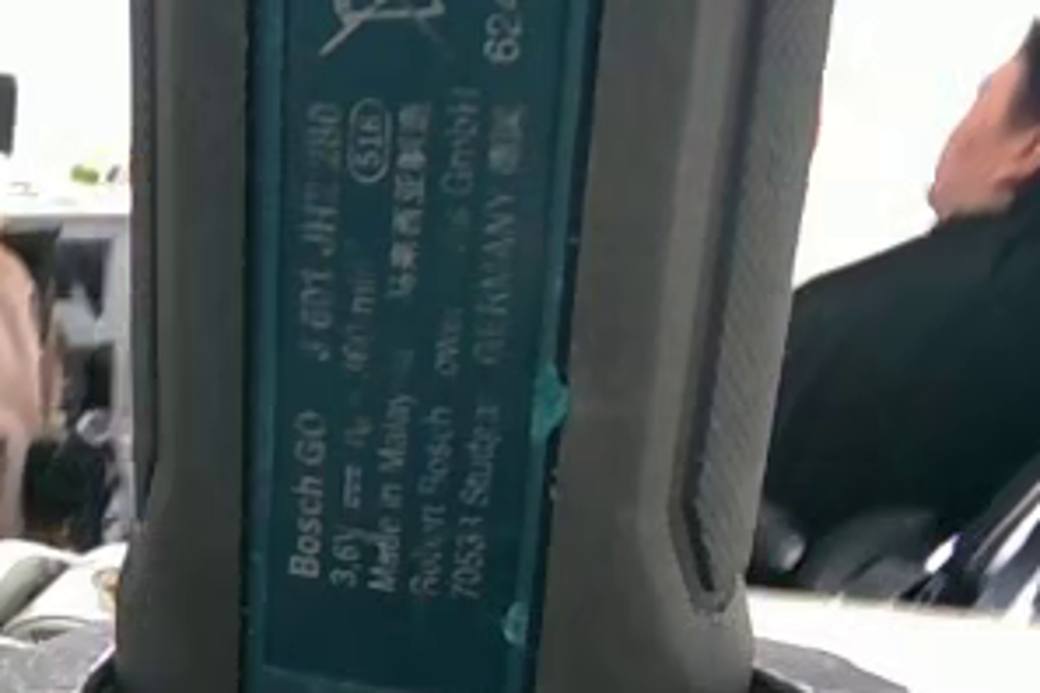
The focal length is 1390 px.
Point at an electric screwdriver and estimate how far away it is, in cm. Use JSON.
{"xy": [470, 134], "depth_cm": 6.2}
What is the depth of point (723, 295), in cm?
6.5
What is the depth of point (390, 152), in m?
0.063
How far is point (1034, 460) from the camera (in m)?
1.093
